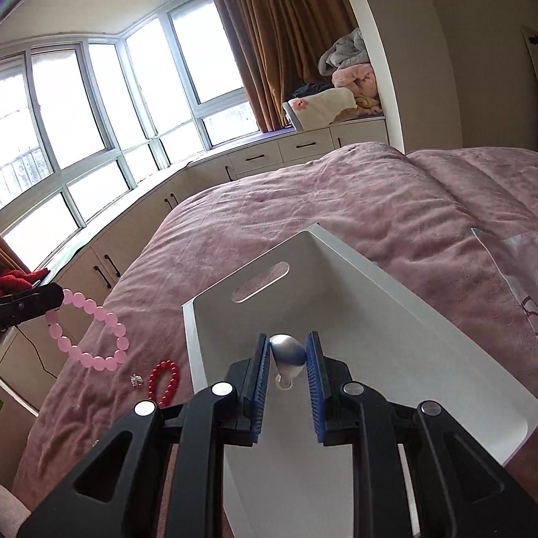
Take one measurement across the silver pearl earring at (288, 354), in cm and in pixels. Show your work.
True span ≈ 2.3 cm
Edges: (285, 334), (293, 381)
Span in pixels = √((293 - 285)² + (381 - 334)²) = 48 px
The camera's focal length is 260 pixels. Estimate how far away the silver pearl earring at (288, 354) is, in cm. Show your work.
Depth = focal length · true span / span in pixels = 260 · 2.3 / 48 = 12.5 cm
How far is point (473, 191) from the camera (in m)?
0.412
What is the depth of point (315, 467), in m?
0.183
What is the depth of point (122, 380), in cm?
31.3
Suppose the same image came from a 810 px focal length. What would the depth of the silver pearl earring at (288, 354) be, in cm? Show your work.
Depth = focal length · true span / span in pixels = 810 · 2.3 / 48 = 38.8 cm
